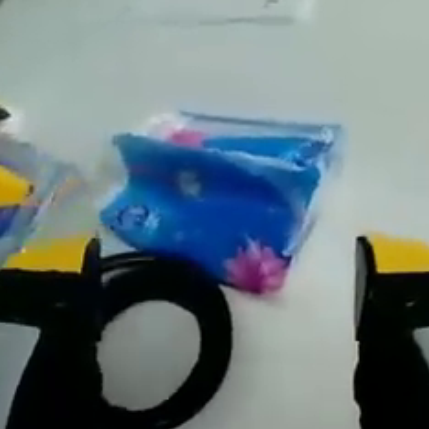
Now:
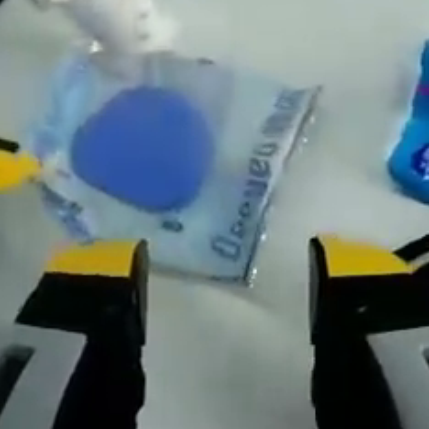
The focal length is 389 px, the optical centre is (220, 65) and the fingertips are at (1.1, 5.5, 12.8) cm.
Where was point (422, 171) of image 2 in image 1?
[122, 221]
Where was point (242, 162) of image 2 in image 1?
[30, 208]
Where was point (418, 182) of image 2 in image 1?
[120, 228]
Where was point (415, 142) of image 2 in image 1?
[124, 202]
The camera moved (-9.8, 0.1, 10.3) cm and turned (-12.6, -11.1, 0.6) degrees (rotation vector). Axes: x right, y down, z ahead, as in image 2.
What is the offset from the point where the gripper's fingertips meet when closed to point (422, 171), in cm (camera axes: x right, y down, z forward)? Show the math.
Match in image 1: (122, 221)
Lens distortion: too large to triangulate
Estimated depth ≈ 14.2 cm
Right of the camera ≈ 8.4 cm
Down from the camera ≈ 4.4 cm
Offset = (right, down, depth) - fingertips = (8.4, 4.4, 14.2) - (1.1, 5.5, 12.8) = (7.3, -1.1, 1.4) cm
Between the fingers? no
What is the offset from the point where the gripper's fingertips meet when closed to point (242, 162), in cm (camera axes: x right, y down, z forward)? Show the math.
Match in image 1: (30, 208)
Lens distortion: too large to triangulate
Estimated depth ≈ 18.0 cm
Right of the camera = (x - centre x) * depth / focal length = (242 - 220) * 18.0 / 389 = 1.0 cm
Down from the camera = (y - centre y) * depth / focal length = (162 - 65) * 18.0 / 389 = 4.5 cm
Offset = (right, down, depth) - fingertips = (1.0, 4.5, 18.0) - (1.1, 5.5, 12.8) = (-0.1, -1.0, 5.2) cm
Between the fingers? no
